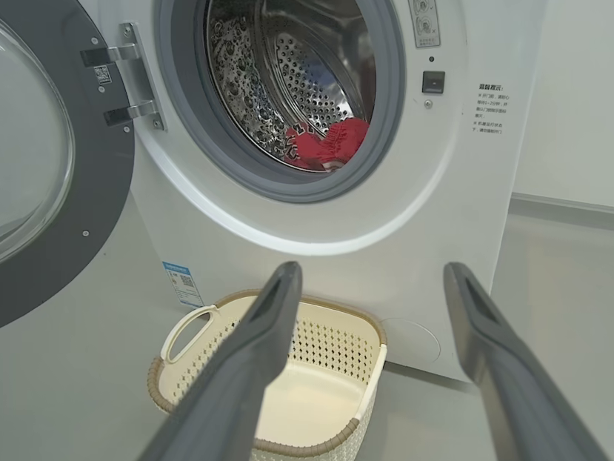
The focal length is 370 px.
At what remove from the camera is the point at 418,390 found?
1.801 ft

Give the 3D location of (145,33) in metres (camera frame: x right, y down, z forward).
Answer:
(-0.196, -0.241, 0.475)

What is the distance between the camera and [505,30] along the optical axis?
28.4cm

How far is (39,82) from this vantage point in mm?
412

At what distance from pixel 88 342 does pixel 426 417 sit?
63.7cm

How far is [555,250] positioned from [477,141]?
2.163 feet

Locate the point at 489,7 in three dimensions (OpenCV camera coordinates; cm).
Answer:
(14.9, -18.4, 28.1)

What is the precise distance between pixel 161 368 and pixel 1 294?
18.8cm

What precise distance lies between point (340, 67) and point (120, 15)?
0.397 meters

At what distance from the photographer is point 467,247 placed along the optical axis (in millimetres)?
403

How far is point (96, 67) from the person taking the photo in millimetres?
456

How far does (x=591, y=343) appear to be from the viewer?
1.909 ft

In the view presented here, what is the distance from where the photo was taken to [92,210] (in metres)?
0.485

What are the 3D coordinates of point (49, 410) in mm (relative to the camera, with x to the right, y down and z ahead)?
(-411, 288, 621)

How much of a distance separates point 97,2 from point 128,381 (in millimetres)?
559

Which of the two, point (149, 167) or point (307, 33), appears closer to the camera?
point (149, 167)

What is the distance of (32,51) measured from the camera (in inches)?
15.83

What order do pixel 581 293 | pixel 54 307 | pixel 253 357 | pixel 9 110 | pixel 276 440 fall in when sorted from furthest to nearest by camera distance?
1. pixel 54 307
2. pixel 581 293
3. pixel 276 440
4. pixel 9 110
5. pixel 253 357

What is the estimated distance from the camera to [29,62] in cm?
40.1

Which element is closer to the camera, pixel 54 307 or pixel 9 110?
pixel 9 110

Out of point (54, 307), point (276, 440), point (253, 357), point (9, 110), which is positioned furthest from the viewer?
point (54, 307)

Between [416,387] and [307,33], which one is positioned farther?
[307,33]

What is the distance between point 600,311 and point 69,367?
3.287 ft
